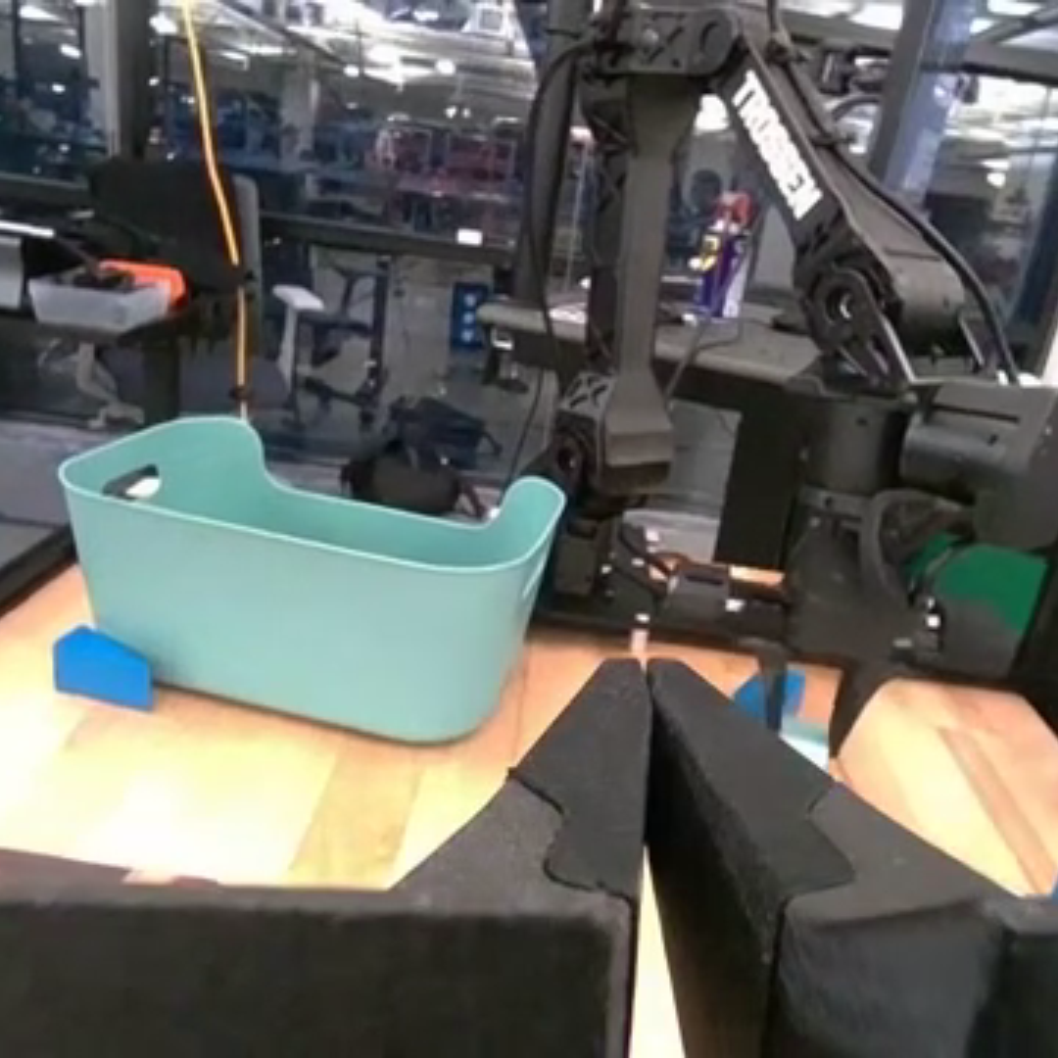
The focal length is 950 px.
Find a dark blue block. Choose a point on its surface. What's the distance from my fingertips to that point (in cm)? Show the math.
Where the fingertips would meet: pixel (643, 704), depth ~ 11.0 cm
Dark blue block: pixel (98, 671), depth ~ 52.4 cm
Forward = object depth - fingertip depth = 52.4 - 11.0 = 41.4 cm
Right of the fingertips ~ -26.3 cm
Down from the fingertips ~ 5.5 cm
Total distance = sqrt(forward**2 + right**2 + down**2) = sqrt(41.4**2 + (-26.3)**2 + 5.5**2) = 49.4 cm
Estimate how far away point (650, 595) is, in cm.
70.3
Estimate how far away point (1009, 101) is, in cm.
312.5
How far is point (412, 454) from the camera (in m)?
3.13
